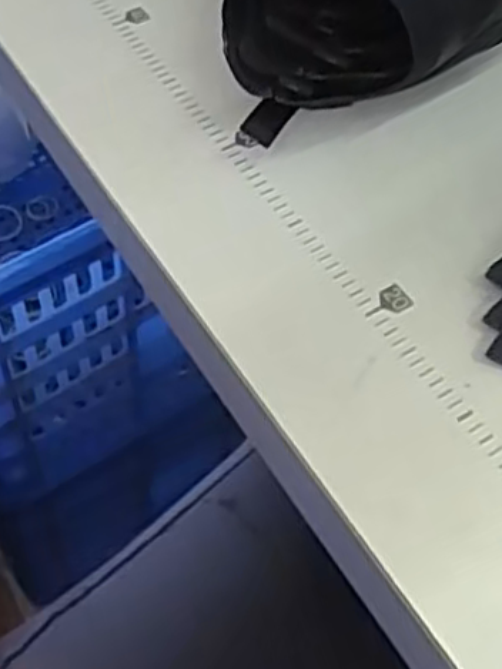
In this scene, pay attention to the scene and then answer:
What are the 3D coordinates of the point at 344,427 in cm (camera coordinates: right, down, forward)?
(3.2, 3.1, 32.3)

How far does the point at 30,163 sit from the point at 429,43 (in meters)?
0.680

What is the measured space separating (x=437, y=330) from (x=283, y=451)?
72mm

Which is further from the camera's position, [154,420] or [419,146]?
[154,420]

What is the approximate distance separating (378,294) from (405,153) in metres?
0.078

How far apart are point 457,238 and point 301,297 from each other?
70mm

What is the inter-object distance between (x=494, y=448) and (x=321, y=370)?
0.206 ft

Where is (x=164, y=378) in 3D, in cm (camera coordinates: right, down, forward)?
(-7.6, 3.7, 80.5)

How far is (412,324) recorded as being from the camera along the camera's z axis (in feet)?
1.140

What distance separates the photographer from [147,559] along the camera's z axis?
44.3 cm

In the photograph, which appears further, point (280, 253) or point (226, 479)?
point (226, 479)

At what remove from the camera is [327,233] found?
366 millimetres

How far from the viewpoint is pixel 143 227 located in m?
0.371

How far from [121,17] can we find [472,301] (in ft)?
0.730

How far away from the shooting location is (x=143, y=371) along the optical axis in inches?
30.48

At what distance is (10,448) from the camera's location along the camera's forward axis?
0.728 metres

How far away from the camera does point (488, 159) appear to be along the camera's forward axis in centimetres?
38.9

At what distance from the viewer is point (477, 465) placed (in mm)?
319

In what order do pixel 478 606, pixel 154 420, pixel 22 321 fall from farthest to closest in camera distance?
1. pixel 154 420
2. pixel 22 321
3. pixel 478 606

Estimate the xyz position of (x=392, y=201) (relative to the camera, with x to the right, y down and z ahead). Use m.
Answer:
(0.059, -0.055, 0.378)

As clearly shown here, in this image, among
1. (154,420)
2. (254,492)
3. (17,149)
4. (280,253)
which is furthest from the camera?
(17,149)

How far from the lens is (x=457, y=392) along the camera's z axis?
0.331 metres

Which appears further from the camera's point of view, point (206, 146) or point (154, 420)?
point (154, 420)
